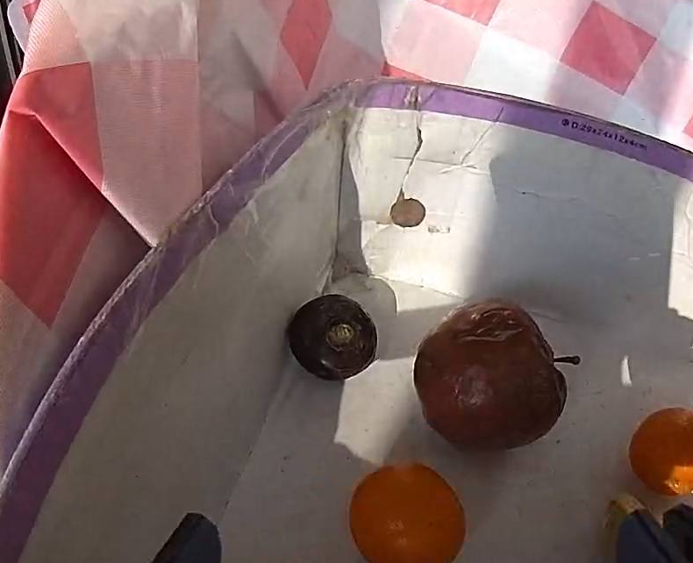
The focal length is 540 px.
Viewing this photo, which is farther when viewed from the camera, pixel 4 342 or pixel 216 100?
pixel 216 100

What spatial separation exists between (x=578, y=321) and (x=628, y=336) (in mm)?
31

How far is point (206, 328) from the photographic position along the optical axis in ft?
0.592

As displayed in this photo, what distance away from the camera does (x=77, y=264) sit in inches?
5.27

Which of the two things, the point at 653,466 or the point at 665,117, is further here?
the point at 665,117

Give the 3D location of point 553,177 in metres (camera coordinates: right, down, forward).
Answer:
(0.095, -0.051, 0.239)

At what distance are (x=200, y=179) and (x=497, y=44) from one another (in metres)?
0.267

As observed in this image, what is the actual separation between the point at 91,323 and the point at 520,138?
19.2 cm

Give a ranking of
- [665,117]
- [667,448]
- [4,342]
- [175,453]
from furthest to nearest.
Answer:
[665,117], [667,448], [175,453], [4,342]

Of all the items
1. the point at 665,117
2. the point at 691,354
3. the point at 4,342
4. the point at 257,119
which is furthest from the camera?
the point at 665,117

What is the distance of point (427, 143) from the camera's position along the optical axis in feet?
0.809

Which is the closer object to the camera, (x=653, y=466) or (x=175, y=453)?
(x=175, y=453)

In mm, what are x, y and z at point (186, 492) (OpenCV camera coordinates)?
(-59, 73, 178)

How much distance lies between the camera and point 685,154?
0.207 m

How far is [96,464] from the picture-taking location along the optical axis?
0.424 feet

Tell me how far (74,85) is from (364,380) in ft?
0.614

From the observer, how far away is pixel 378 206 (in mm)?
276

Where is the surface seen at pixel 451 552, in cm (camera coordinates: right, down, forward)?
(3.6, 9.5, 17.2)

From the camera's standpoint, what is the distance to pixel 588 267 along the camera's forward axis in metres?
0.259

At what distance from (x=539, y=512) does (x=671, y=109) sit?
12.57 inches

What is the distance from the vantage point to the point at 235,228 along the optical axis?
18.3 cm

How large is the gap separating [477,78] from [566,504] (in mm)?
283

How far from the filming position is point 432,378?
20.8cm
